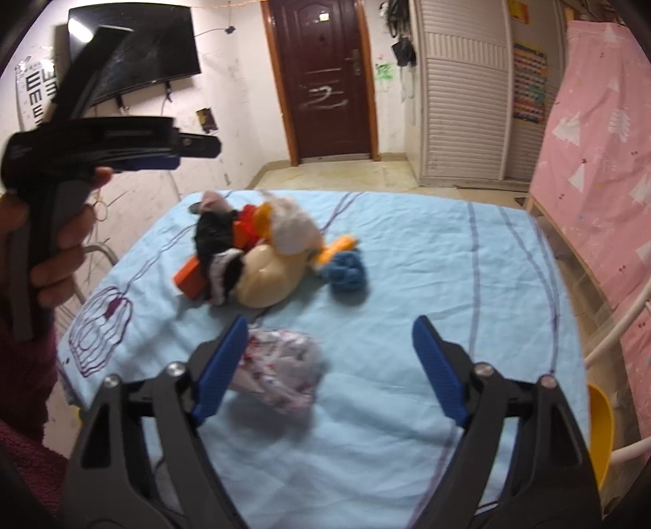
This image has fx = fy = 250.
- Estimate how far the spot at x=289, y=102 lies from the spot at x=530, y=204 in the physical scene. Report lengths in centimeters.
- Close to 222.2 cm.
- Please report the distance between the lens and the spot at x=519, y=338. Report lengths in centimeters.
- Somewhere near 15.0 cm.
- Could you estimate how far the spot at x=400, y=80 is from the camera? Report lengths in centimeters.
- Its depth is about 176.7 cm.
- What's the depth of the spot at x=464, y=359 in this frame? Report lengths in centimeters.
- Its depth is about 7.8 cm.
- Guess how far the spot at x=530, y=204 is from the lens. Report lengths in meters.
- Estimated at 1.218 m.
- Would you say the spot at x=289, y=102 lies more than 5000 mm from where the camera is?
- No
